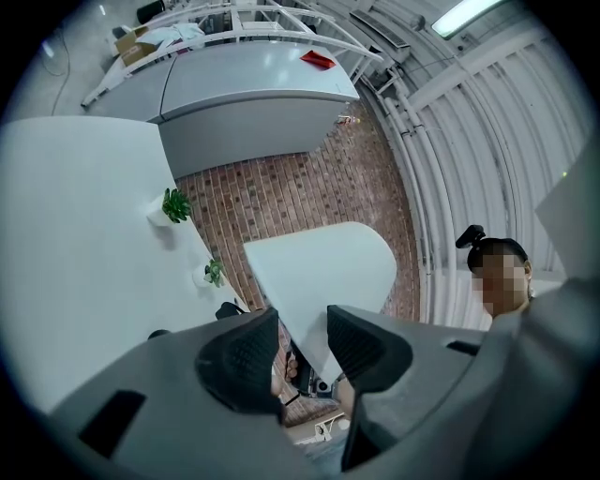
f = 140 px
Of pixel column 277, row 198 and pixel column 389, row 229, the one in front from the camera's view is pixel column 277, row 198.
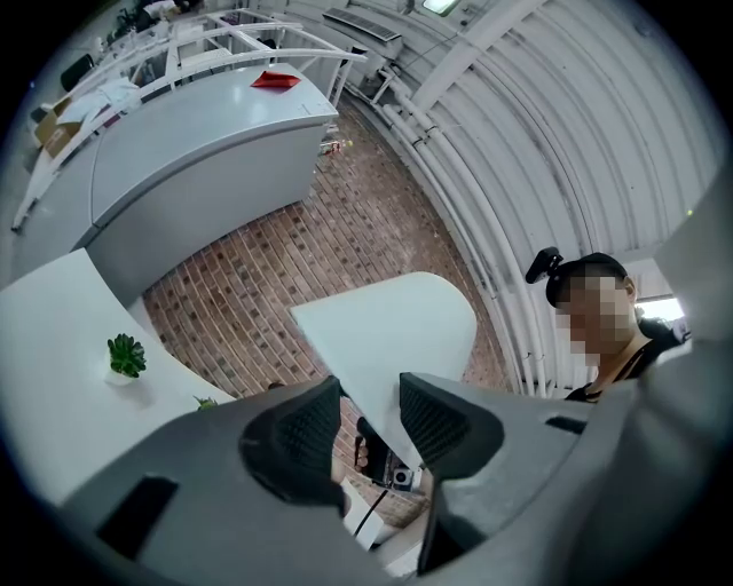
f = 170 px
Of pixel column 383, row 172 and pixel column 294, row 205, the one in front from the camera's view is pixel column 294, row 205.
